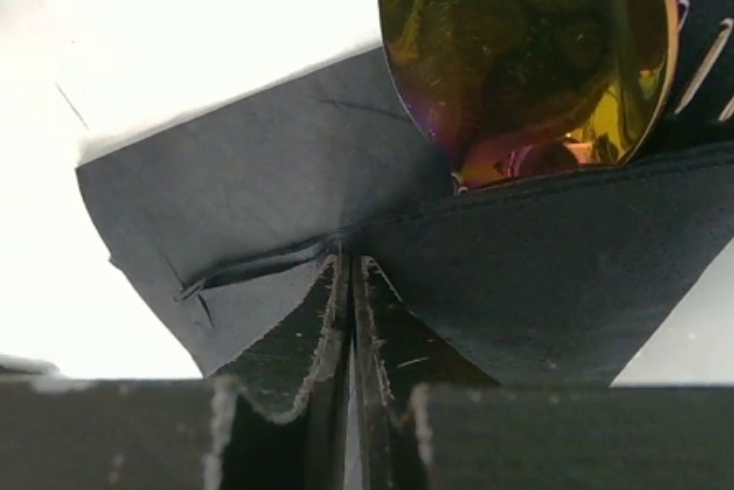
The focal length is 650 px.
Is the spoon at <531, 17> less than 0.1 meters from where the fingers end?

Yes

